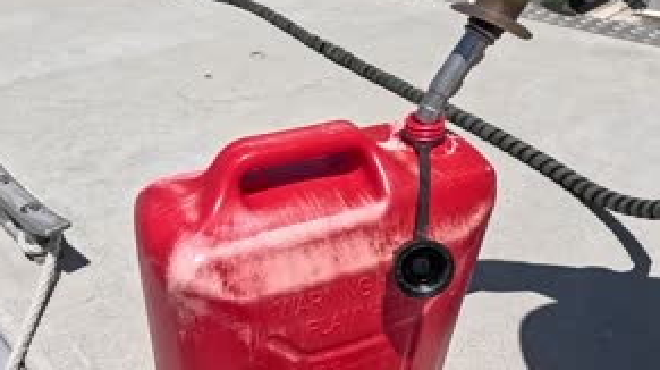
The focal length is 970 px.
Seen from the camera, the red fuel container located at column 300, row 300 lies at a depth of 92cm.
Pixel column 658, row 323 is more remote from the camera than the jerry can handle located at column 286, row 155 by 45cm.
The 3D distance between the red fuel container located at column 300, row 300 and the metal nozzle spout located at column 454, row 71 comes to 29cm.
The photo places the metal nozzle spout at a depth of 100cm.
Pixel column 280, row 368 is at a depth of 96cm.
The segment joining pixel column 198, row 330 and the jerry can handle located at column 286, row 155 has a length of 18cm.
